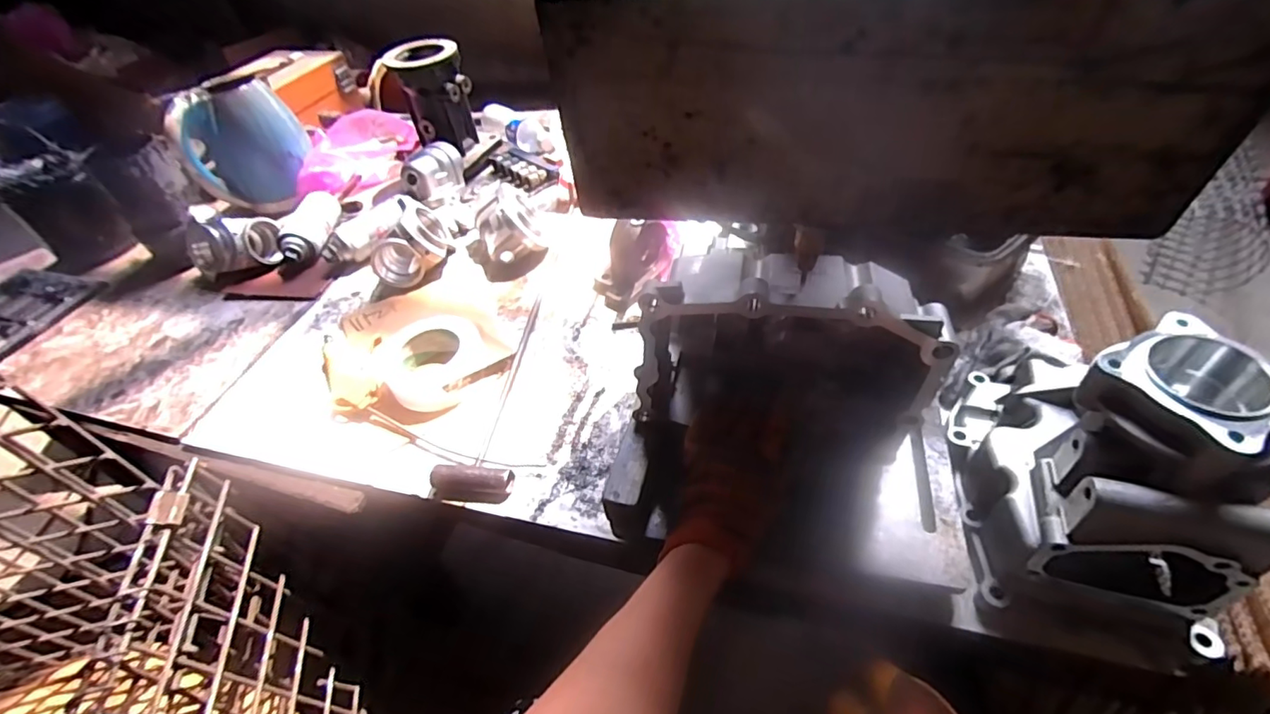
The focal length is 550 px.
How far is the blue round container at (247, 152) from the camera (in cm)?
101.3
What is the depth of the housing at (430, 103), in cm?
102.0
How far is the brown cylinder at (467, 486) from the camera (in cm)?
57.0
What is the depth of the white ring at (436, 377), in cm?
68.1
